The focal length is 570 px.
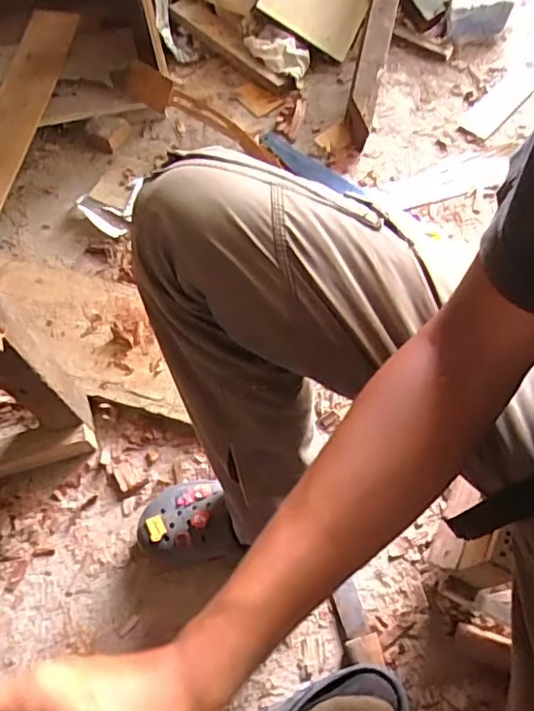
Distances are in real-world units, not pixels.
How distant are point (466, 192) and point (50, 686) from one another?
3.176 feet

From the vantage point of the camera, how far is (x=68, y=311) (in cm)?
88.2

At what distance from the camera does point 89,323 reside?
87.7cm

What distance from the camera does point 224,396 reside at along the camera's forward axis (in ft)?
1.748

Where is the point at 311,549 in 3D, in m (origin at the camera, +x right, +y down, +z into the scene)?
(0.025, 0.111, 0.330)

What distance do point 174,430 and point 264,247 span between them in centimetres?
46.9

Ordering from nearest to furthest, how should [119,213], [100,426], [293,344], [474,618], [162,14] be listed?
1. [293,344]
2. [474,618]
3. [100,426]
4. [119,213]
5. [162,14]

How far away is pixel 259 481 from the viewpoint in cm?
60.0

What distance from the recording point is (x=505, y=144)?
1.053 m

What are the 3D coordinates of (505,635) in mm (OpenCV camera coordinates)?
(288, 338, 692)

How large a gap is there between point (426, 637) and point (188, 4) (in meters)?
1.187

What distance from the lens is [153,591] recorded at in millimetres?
732

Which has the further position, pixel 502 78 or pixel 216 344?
pixel 502 78

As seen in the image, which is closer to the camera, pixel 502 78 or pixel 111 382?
pixel 111 382

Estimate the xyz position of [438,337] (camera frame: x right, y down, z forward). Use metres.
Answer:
(0.100, -0.011, 0.334)

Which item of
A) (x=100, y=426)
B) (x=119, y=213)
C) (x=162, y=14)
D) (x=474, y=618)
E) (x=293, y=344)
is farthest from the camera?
(x=162, y=14)

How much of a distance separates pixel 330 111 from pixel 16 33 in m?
0.759

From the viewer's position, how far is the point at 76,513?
31.16 inches

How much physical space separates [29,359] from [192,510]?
0.890ft

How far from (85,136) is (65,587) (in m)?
0.790

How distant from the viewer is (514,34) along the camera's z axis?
3.914 feet

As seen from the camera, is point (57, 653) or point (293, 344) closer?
point (293, 344)

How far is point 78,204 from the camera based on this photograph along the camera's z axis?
3.322 feet
